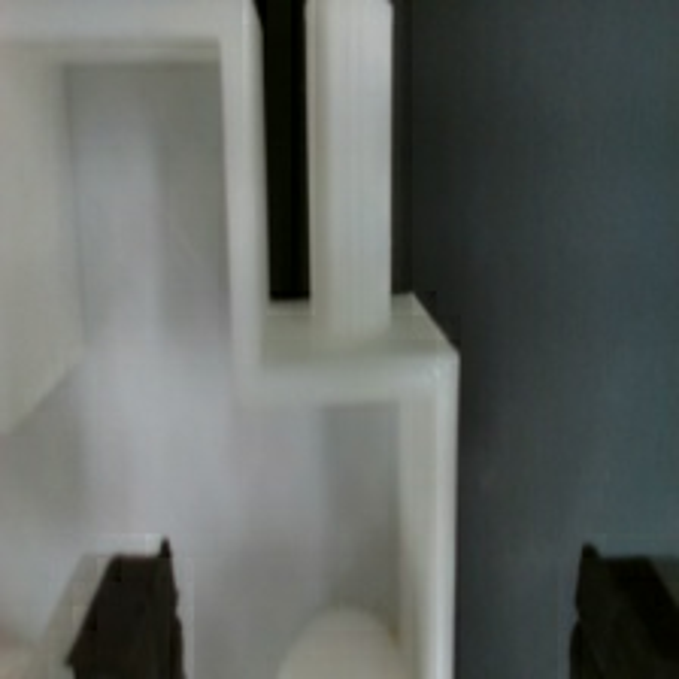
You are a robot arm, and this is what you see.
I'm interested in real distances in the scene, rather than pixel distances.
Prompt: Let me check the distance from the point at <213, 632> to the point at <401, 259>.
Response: 61 mm

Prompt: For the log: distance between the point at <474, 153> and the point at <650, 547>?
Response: 70 mm

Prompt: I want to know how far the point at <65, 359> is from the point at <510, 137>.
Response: 90 mm

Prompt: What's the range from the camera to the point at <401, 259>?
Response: 101 mm

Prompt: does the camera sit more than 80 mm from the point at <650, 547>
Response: yes

